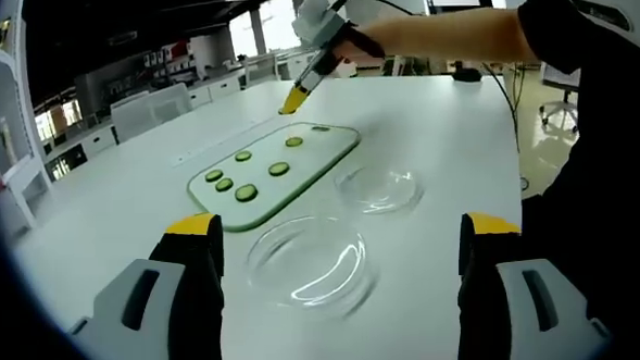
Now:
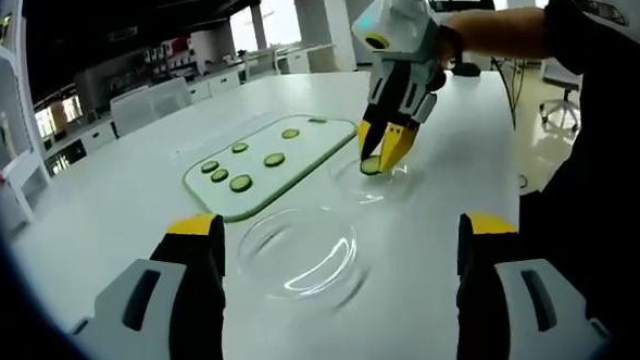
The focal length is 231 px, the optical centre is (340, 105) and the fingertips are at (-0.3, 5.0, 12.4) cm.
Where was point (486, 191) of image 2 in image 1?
[489, 195]
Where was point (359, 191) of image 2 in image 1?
[364, 201]
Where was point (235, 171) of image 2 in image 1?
[239, 180]
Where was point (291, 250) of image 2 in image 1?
[298, 260]
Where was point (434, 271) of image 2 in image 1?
[437, 280]
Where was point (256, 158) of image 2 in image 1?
[261, 166]
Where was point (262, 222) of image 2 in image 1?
[269, 232]
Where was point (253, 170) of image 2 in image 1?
[258, 179]
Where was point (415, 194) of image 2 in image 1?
[420, 201]
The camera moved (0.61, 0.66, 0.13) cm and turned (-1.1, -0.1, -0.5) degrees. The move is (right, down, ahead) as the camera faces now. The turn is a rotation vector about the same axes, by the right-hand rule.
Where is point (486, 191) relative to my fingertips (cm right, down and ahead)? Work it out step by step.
Match in image 1: (489, 195)
Lens distortion: too large to triangulate
Depth ≈ 19.8 cm
Right of the camera ≈ 15.7 cm
Down from the camera ≈ 9.3 cm
From the fingertips = (right, down, depth) − fingertips = (15.7, 9.3, 19.8) − (-0.3, 5.0, 12.4) = (16.0, 4.3, 7.4) cm
Would the fingertips close on that exact spot? no
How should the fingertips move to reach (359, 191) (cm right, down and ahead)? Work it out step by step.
Match in image 1: (364, 201)
Lens distortion: small
With the camera's turn undone = (364, 201) rotated by (1.1, 0.1, 0.5) degrees = (363, 196)
Shift in y = 196 − 191 = 5 px, too small to triangulate
Depth ≈ 25.0 cm
Right of the camera ≈ 2.2 cm
Down from the camera ≈ 9.9 cm
From the fingertips = (right, down, depth) − fingertips = (2.2, 9.9, 25.0) − (-0.3, 5.0, 12.4) = (2.5, 4.9, 12.6) cm
Would the fingertips close on that exact spot? no
